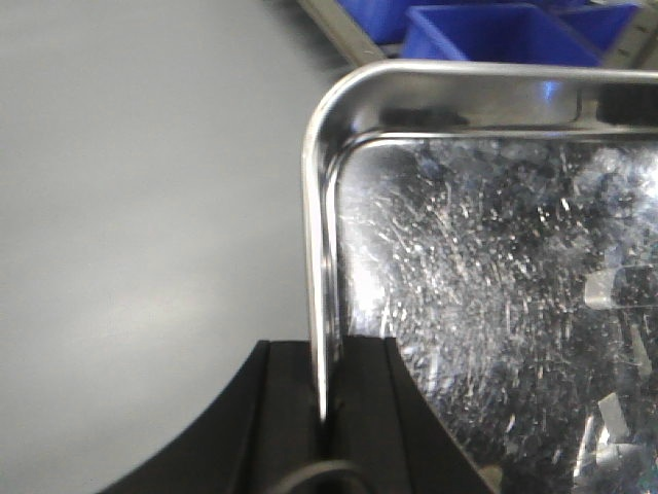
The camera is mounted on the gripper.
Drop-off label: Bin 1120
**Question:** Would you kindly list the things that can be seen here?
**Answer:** In view are a dark gripper, a shiny metal container, a grey surface and a blurry blue object in the background.

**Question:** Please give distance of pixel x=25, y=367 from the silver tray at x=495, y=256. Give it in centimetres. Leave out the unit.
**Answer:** 116.2

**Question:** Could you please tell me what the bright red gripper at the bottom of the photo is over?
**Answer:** The gripper is actually black or dark grey, and it is over the rim of a metal container.

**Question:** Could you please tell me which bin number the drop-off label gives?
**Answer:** The label gives bin 1120.

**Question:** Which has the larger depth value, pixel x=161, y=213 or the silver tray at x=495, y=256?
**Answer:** pixel x=161, y=213

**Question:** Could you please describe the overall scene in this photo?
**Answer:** A dark gripper reaches in from the bottom of the view, over the rim of a shiny metal container with a scuffed, speckled interior. A plain grey surface fills the left side, and something blue is blurred in the background at the top.

